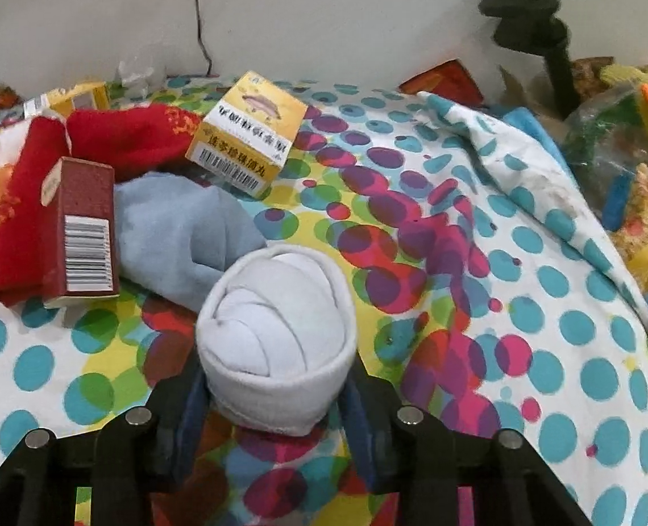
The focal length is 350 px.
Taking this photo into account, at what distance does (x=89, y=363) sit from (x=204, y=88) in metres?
0.281

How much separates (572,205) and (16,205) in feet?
1.042

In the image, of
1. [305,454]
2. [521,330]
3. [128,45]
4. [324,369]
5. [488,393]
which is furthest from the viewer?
[128,45]

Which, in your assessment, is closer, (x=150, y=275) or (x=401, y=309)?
(x=150, y=275)

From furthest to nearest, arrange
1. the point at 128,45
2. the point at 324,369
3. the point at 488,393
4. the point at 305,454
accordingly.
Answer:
1. the point at 128,45
2. the point at 488,393
3. the point at 305,454
4. the point at 324,369

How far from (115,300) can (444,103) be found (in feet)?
0.853

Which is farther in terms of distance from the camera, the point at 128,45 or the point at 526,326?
the point at 128,45

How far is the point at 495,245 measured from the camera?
0.197 meters

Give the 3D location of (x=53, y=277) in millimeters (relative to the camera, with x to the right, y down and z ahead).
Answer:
(-107, 6, 109)

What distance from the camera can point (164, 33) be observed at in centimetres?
27.8

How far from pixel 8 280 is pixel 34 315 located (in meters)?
0.031

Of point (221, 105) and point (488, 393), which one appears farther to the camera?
point (221, 105)

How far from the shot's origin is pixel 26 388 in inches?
4.13

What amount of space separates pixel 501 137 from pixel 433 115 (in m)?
0.070

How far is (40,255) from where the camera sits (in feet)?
0.386

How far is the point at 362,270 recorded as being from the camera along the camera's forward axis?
0.172 m

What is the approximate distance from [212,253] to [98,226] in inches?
2.06

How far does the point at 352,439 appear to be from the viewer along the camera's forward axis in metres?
0.086

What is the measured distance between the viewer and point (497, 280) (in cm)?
17.9

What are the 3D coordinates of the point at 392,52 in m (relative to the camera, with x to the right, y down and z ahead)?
(0.077, -0.211, 0.306)

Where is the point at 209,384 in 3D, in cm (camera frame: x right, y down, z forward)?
(-3.0, 3.3, 8.7)

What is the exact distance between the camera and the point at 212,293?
9.6cm

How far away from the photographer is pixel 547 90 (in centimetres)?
30.6
